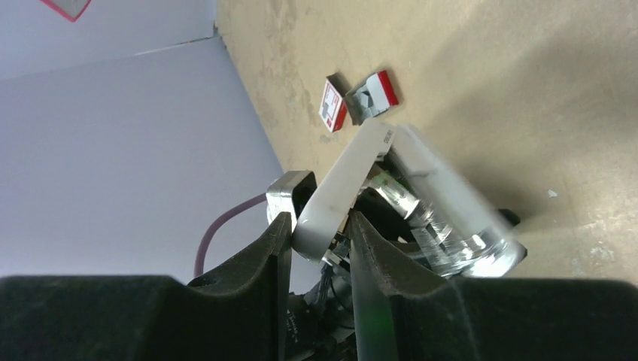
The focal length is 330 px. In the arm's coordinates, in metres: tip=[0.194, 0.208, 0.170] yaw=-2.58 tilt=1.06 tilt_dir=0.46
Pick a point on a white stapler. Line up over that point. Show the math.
White stapler: pixel (361, 162)
Spot straight below the gripper: (544, 119)
Error right in the image ≈ -0.011 m
Error up in the image ≈ 0.013 m, after correcting for the viewing angle (in raw pixels, the point is below the landing spot)
Image right, in the arm's axes = (cos(yaw), sin(yaw)) = (cos(-2.58), sin(-2.58)) = (-0.846, -0.533)
Image up, in the arm's axes = (-sin(yaw), cos(yaw)) = (0.533, -0.846)
Move = error right × image right + error up × image up = -0.011 × (-0.846, -0.533) + 0.013 × (0.533, -0.846) = (0.016, -0.005) m
Target = tip + move = (0.194, 0.208) + (0.016, -0.005) = (0.210, 0.203) m
Length of the move = √(0.016² + (-0.005)²) = 0.017 m
Lined up before the move (within 0.02 m)? 0.017 < 0.02, so yes
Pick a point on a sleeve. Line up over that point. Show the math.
Sleeve: pixel (332, 105)
Spot straight below the gripper: (544, 119)
Error right in the image ≈ -0.219 m
Error up in the image ≈ -0.106 m, after correcting for the viewing angle (in raw pixels, the point is above the landing spot)
Image right, in the arm's axes = (cos(yaw), sin(yaw)) = (cos(-2.58), sin(-2.58)) = (-0.846, -0.533)
Image up, in the arm's axes = (-sin(yaw), cos(yaw)) = (0.533, -0.846)
Move = error right × image right + error up × image up = -0.219 × (-0.846, -0.533) + (-0.106) × (0.533, -0.846) = (0.129, 0.206) m
Target = tip + move = (0.194, 0.208) + (0.129, 0.206) = (0.323, 0.414) m
Length of the move = √(0.129² + 0.206²) = 0.243 m
Lined up before the move (within 0.02 m)? 0.243 ≥ 0.02, so no
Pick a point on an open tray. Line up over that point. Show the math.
Open tray: pixel (374, 94)
Spot straight below the gripper: (544, 119)
Error right in the image ≈ -0.146 m
Error up in the image ≈ -0.054 m, after correcting for the viewing angle (in raw pixels, the point is above the landing spot)
Image right, in the arm's axes = (cos(yaw), sin(yaw)) = (cos(-2.58), sin(-2.58)) = (-0.846, -0.533)
Image up, in the arm's axes = (-sin(yaw), cos(yaw)) = (0.533, -0.846)
Move = error right × image right + error up × image up = -0.146 × (-0.846, -0.533) + (-0.054) × (0.533, -0.846) = (0.095, 0.124) m
Target = tip + move = (0.194, 0.208) + (0.095, 0.124) = (0.289, 0.332) m
Length of the move = √(0.095² + 0.124²) = 0.156 m
Lined up before the move (within 0.02 m)? 0.156 ≥ 0.02, so no
